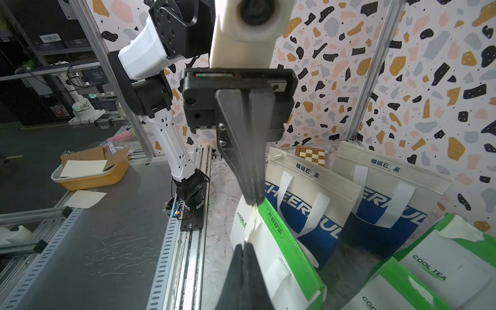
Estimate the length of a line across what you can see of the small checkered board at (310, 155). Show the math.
Physical span ≈ 12.0 cm
Edges: (295, 153), (324, 158)
Span in the image = sqrt((324 - 295)^2 + (158 - 153)^2) = 29 px
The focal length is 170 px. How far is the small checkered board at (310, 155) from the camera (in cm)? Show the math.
Depth = focal length * physical span / span in the image = 170 * 12.0 / 29 = 70.3 cm
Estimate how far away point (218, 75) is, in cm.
13.8
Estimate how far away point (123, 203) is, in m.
0.645
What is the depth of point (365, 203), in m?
0.415
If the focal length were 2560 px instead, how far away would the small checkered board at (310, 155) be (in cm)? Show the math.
Depth = focal length * physical span / span in the image = 2560 * 12.0 / 29 = 1059.3 cm
